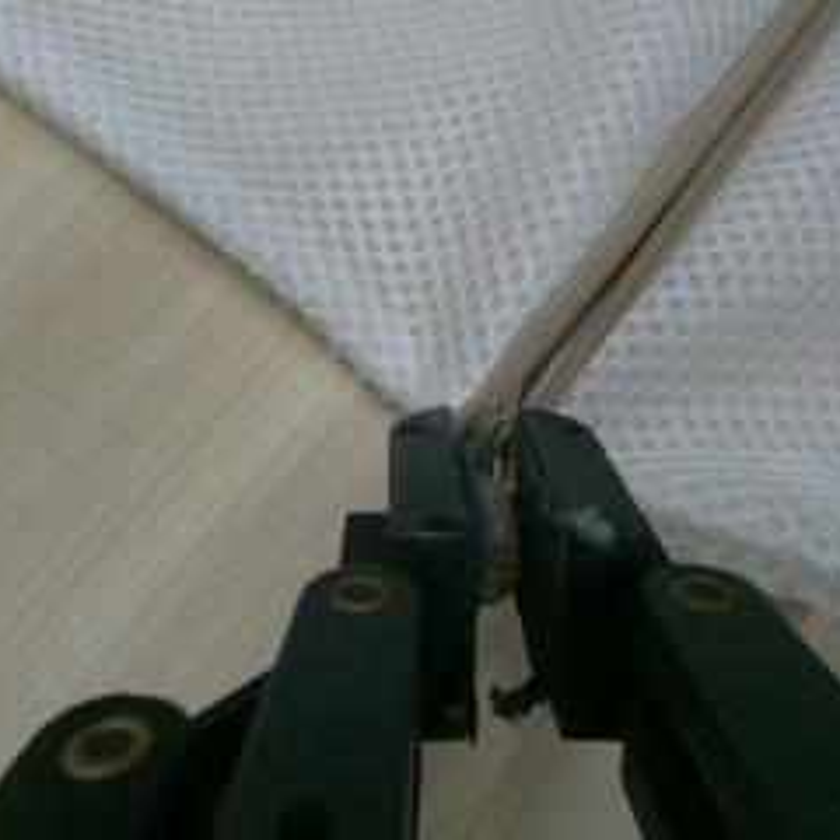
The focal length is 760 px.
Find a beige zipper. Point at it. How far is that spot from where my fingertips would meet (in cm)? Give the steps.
Where the fingertips would meet: pixel (488, 470), depth ≈ 11.4 cm
Beige zipper: pixel (579, 309), depth ≈ 12.2 cm
Ahead = object depth - fingertip depth = 12.2 - 11.4 = 0.8 cm
Right of the fingertips ≈ 1.5 cm
Down from the fingertips ≈ -2.5 cm
Total distance = √(ahead² + right² + down²) = √(0.8² + 1.5² + (-2.5)²) = 3.0 cm
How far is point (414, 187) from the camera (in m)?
0.14
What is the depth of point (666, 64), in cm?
14.1
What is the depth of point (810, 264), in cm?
13.0
